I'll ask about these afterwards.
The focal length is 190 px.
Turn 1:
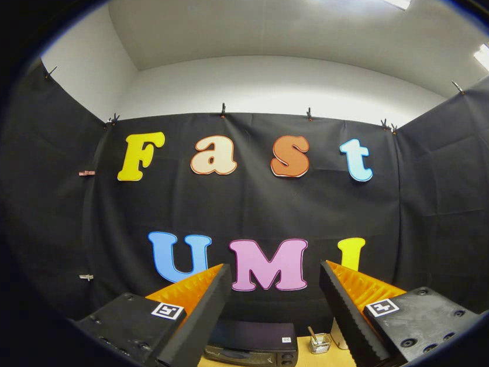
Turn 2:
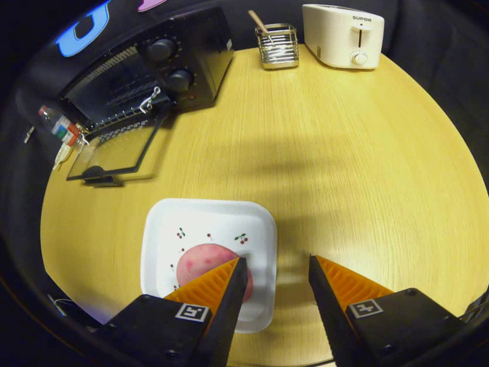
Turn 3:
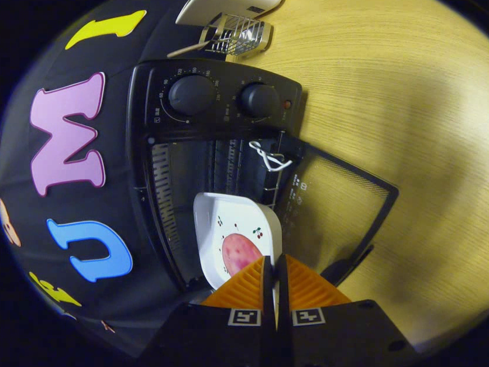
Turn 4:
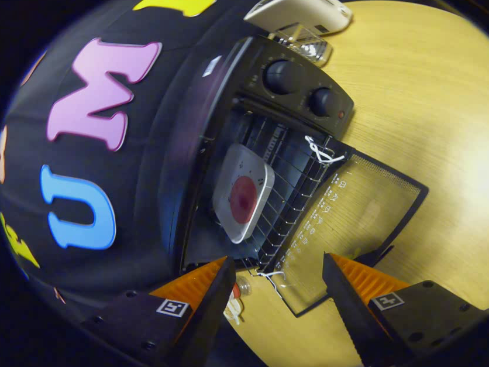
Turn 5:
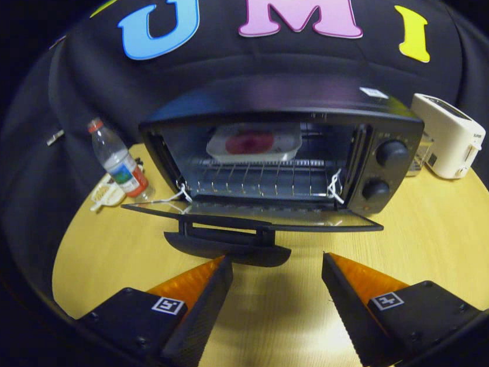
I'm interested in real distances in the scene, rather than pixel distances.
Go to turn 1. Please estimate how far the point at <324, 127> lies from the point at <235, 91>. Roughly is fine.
0.90m
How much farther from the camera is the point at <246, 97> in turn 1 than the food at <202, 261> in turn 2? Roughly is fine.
1.18m
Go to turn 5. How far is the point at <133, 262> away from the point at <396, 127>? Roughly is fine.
0.42m
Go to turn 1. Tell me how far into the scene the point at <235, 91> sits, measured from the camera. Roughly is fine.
1.40m
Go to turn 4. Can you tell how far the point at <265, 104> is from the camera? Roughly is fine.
0.15m
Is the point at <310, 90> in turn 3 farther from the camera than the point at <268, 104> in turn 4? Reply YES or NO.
YES
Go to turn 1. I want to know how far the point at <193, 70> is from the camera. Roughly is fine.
1.54m
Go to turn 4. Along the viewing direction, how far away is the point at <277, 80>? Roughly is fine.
0.13m
